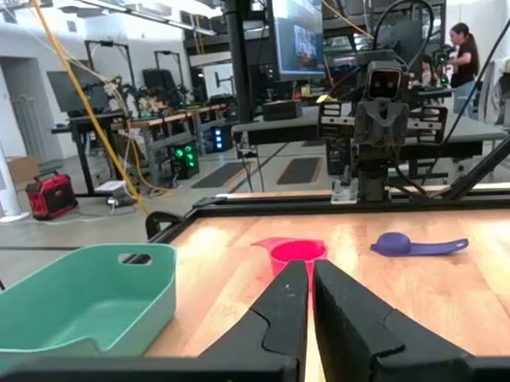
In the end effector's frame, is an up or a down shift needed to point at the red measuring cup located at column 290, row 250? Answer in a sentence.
In the tool frame, the vertical direction toward the red measuring cup located at column 290, row 250 is down.
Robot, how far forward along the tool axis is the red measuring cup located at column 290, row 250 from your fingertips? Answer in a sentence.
In the pointing direction, the distance still to close between the jaws and the red measuring cup located at column 290, row 250 is 37.3 cm.
